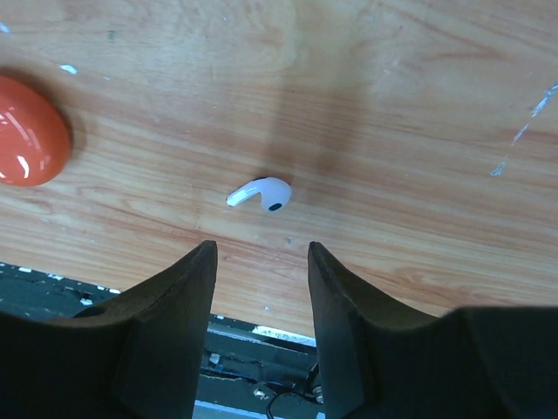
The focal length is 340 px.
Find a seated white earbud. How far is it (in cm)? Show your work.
Location: (275, 191)
Edges: (237, 189), (289, 197)
Size in pixels = √((289 - 237)² + (197 - 189)²) = 53 px
True size ≈ 2.6 cm
Distance from the camera = focal length × true size / size in pixels = 340 × 2.6 / 53 = 16.7 cm
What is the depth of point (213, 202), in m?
0.173
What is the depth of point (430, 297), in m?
0.198
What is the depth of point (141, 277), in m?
0.209
